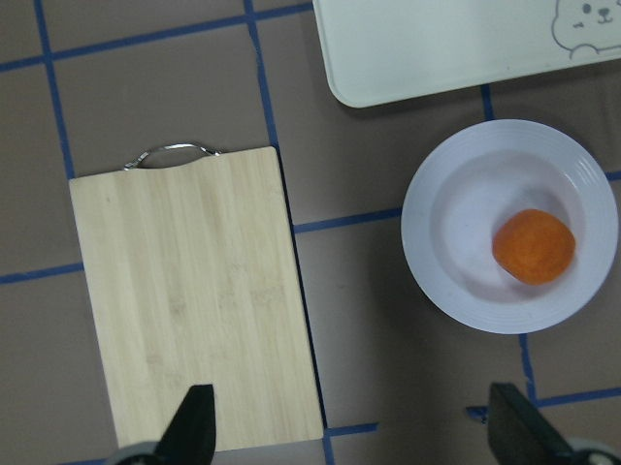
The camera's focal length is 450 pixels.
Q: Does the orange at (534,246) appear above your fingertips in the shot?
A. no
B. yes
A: B.
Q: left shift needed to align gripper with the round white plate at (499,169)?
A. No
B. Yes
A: A.
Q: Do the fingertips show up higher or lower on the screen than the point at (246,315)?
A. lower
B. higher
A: A.
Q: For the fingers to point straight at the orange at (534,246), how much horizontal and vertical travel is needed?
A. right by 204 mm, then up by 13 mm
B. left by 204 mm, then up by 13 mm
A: A.
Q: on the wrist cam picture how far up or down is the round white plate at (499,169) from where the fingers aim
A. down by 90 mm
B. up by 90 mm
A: B.
